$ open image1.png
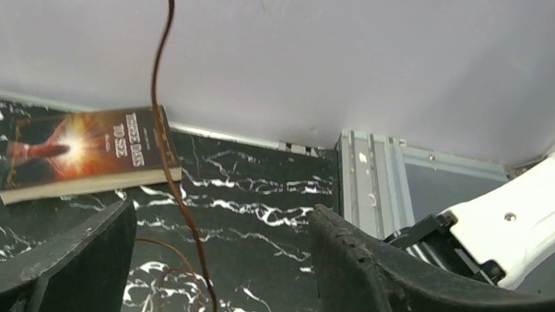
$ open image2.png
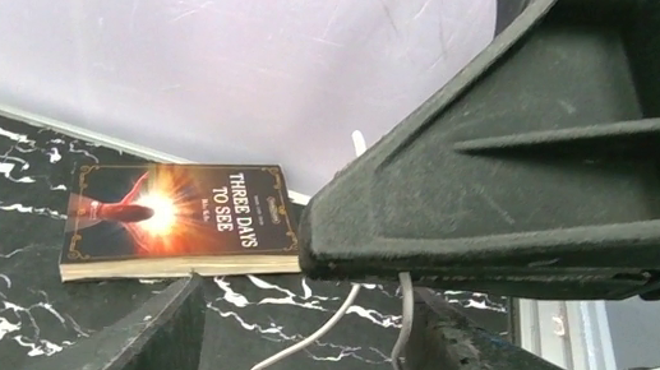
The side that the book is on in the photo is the left.
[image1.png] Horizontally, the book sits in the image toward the left.
